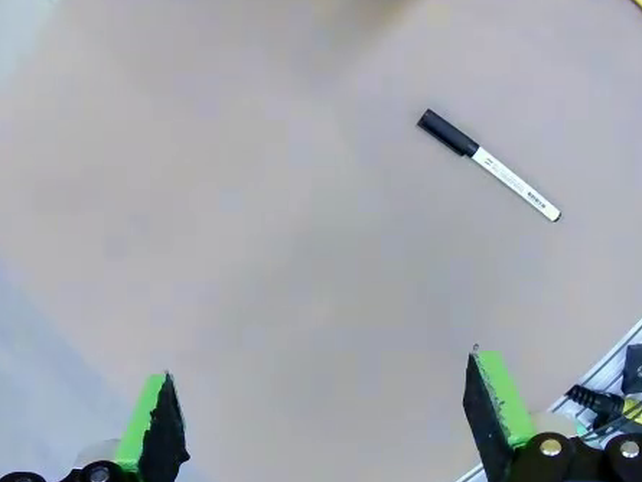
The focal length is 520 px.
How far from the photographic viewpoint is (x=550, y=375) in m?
0.425

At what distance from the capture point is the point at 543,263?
0.410 m

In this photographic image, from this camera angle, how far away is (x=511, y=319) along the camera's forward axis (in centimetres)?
42.2

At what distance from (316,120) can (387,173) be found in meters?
0.072

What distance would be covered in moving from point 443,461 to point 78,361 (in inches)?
54.50

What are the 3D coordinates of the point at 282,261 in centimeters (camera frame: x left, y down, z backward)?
(3.3, 1.8, -44.2)

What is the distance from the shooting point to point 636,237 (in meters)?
0.393

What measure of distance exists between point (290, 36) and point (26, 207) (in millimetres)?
312

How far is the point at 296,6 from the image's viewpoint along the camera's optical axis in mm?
401

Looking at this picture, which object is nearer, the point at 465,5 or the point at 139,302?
the point at 465,5

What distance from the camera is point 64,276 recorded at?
1.571 ft

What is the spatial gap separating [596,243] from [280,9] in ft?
1.076

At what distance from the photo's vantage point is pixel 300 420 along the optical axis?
0.466 metres

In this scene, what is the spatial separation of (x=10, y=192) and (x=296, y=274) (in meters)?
0.309

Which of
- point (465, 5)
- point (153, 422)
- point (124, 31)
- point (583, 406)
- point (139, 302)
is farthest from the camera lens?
point (583, 406)

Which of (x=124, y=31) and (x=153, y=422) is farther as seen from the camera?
(x=124, y=31)

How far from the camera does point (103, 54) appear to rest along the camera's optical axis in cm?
43.1

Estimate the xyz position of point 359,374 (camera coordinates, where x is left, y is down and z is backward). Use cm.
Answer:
(-3.5, 11.7, -45.0)

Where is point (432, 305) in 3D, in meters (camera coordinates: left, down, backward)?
(-0.093, 0.054, -0.430)

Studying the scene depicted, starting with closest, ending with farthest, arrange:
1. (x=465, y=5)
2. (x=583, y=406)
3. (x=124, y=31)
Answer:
(x=465, y=5) < (x=124, y=31) < (x=583, y=406)

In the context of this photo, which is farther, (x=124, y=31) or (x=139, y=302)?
(x=139, y=302)

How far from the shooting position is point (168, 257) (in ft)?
1.498

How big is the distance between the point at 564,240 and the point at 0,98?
554 millimetres
